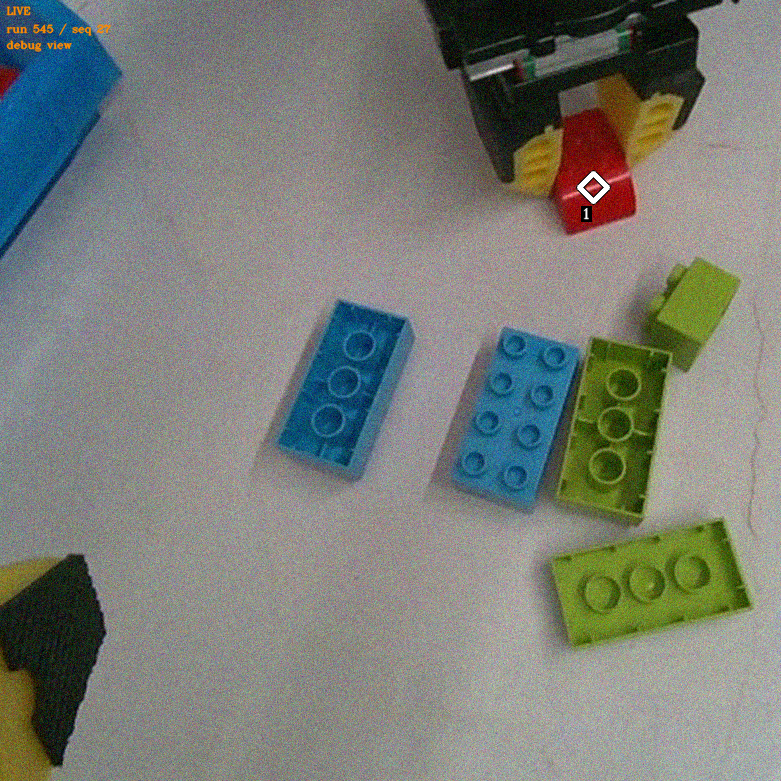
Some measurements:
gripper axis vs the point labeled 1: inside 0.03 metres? No.
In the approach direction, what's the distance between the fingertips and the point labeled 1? 0.246 metres.
